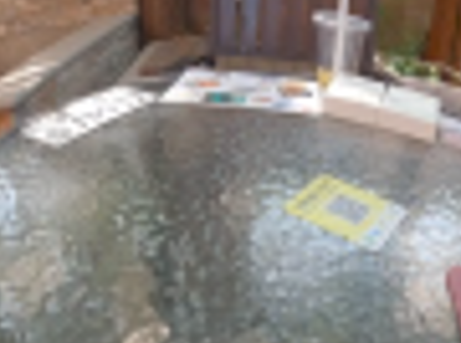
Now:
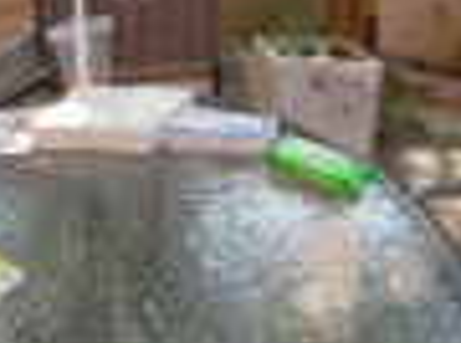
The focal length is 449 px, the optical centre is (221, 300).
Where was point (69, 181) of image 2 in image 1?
[381, 148]
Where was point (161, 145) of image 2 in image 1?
[436, 137]
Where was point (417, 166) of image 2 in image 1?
out of view
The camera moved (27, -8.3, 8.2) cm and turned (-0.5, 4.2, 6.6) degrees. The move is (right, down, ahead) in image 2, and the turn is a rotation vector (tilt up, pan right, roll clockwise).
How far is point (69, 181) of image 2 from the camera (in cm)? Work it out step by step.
Same point in image 1: (381, 148)
Lens distortion: too large to triangulate
Estimated depth ~ 39.5 cm
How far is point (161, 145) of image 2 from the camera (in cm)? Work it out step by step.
Same point in image 1: (436, 137)
Lens distortion: too large to triangulate
Estimated depth ~ 43.4 cm
